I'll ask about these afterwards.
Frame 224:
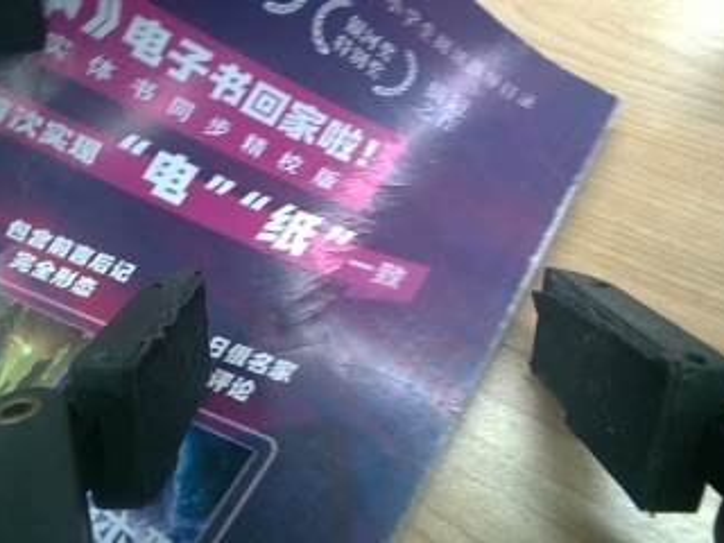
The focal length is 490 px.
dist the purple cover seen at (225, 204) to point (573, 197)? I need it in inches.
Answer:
About 3.4 inches.
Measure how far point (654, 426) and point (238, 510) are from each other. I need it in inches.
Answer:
About 2.7 inches.
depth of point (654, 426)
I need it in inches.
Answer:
About 2.6 inches.
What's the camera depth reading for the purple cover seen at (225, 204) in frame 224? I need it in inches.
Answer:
About 4.6 inches.
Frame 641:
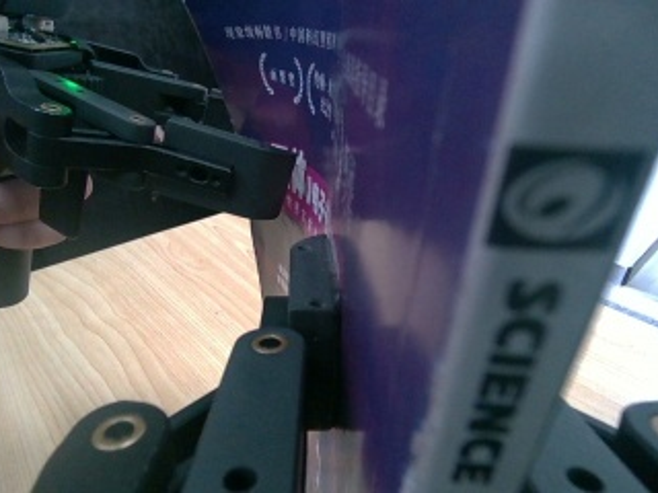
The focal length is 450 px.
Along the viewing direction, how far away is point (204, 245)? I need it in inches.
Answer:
About 20.5 inches.
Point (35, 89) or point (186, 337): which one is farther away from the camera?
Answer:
Point (186, 337).
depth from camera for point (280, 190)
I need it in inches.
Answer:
About 5.5 inches.
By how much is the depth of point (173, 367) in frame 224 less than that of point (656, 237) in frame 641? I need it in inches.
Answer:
67.3 inches.
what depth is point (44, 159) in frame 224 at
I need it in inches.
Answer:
About 4.6 inches.
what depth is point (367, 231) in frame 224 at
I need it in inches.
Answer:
About 4.6 inches.
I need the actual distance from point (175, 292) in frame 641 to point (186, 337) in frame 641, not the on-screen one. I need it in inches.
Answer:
About 2.9 inches.
